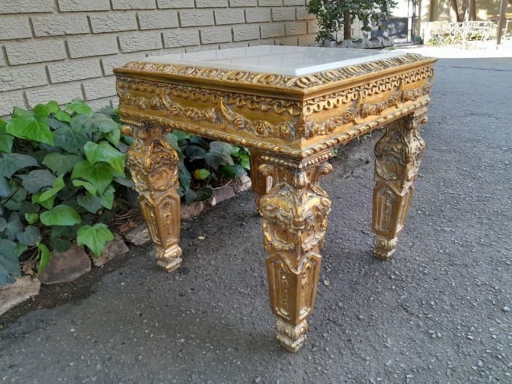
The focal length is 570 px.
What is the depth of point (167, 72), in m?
1.512
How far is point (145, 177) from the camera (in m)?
1.787
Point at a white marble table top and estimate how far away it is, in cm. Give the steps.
Pixel: (278, 58)
Endpoints: (146, 61), (403, 54)
Size in pixels = sqrt((403 - 146)**2 + (61 - 54)**2) = 257 px
True size ~ 68.7 cm
Depth = focal length * true size / size in pixels = 570 * 68.7 / 257 = 152.4 cm
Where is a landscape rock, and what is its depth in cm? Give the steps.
Pixel: (66, 265)
Endpoints: (39, 279), (88, 255)
Size in pixels = sqrt((88 - 39)**2 + (279 - 255)**2) = 55 px
True size ~ 18.0 cm
Depth = focal length * true size / size in pixels = 570 * 18.0 / 55 = 186.5 cm
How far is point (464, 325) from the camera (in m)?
1.647
